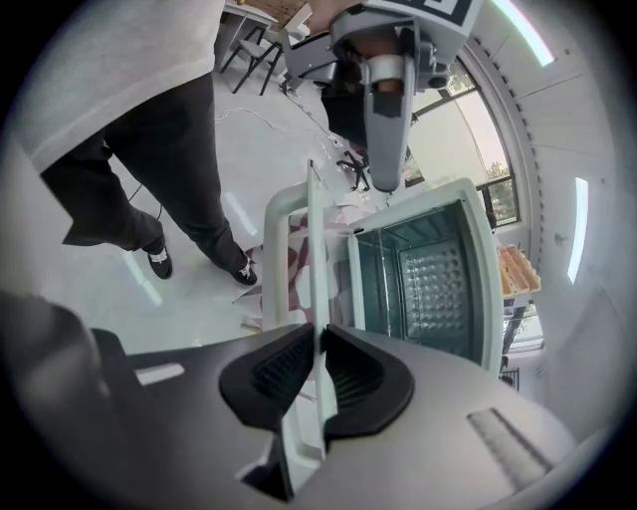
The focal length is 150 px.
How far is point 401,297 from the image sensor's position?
43.0 cm

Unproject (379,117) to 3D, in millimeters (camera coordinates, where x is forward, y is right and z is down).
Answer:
(78, 38, -87)

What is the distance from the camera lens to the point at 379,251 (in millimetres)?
289

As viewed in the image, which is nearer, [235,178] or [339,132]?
[339,132]

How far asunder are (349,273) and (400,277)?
0.746 ft

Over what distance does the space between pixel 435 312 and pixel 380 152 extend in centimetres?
46.0

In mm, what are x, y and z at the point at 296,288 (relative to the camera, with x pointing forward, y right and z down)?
(251, -45, 70)

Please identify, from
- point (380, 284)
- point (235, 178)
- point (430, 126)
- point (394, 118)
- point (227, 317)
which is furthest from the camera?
point (430, 126)

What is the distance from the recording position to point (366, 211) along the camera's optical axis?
0.47 metres

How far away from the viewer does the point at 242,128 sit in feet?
3.52

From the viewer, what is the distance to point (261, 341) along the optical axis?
6.9cm

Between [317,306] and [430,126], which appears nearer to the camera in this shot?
[317,306]

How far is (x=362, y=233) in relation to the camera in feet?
1.03

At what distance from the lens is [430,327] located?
35.3cm

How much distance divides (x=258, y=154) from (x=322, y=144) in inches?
41.80

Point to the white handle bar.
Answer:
(276, 224)

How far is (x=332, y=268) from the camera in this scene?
304 mm
